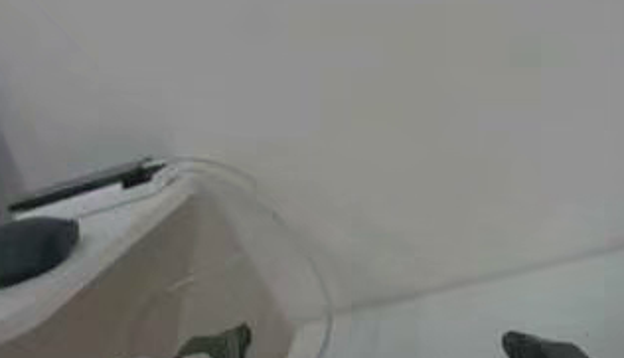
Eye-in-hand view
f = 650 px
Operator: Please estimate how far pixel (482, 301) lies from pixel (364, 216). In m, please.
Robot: about 0.161 meters
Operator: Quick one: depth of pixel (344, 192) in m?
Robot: about 0.737 meters
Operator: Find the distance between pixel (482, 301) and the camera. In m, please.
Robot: about 0.674 meters
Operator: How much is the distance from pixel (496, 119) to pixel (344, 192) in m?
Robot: about 0.185 meters
